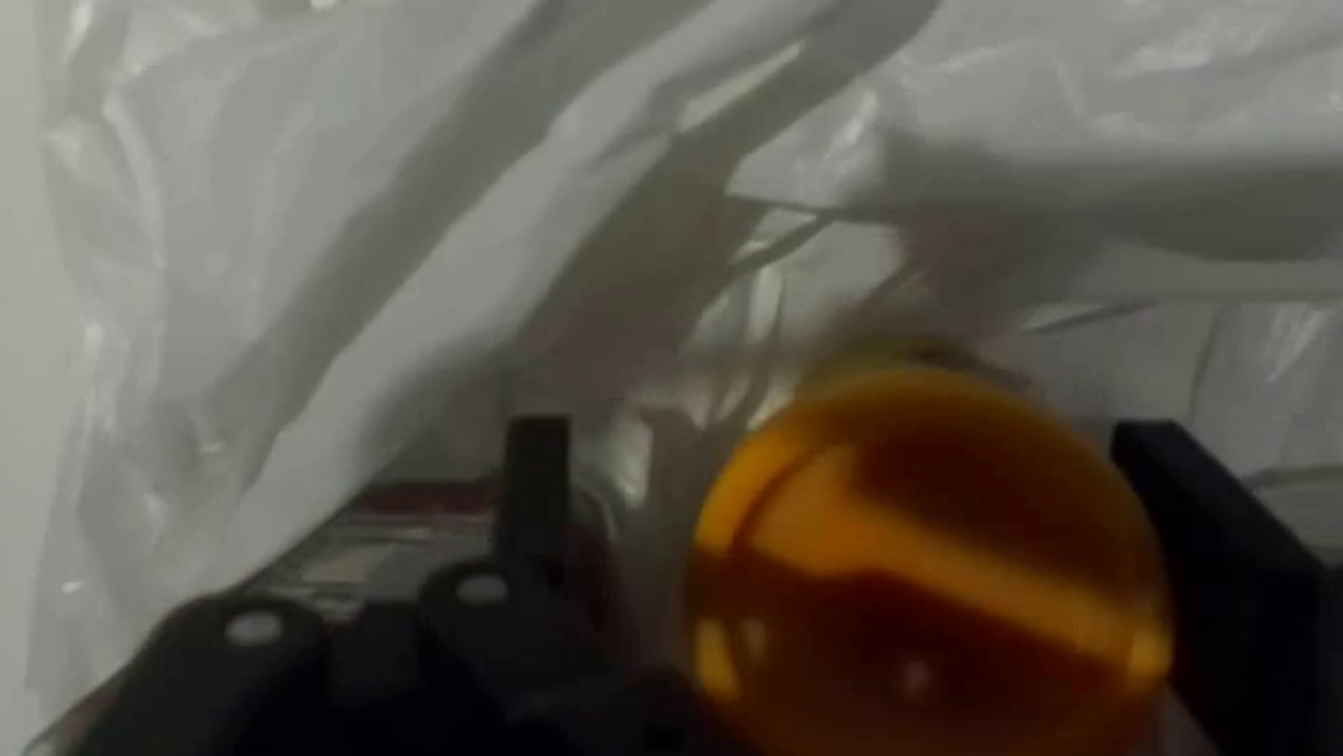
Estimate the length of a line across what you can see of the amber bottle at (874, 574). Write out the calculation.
Physical span ≈ 4.9 cm
Edge pixels: (686, 571), (1165, 581)
Span in the image = sqrt((1165 - 686)^2 + (581 - 571)^2) = 479 px
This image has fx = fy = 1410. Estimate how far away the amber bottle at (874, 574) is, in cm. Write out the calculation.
Distance = focal length * physical span / span in the image = 1410 * 4.9 / 479 = 14.4 cm
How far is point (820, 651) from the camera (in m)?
0.151
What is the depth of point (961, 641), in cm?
14.8
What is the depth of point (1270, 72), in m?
0.156
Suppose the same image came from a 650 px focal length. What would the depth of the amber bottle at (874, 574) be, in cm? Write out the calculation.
Distance = focal length * physical span / span in the image = 650 * 4.9 / 479 = 6.6 cm
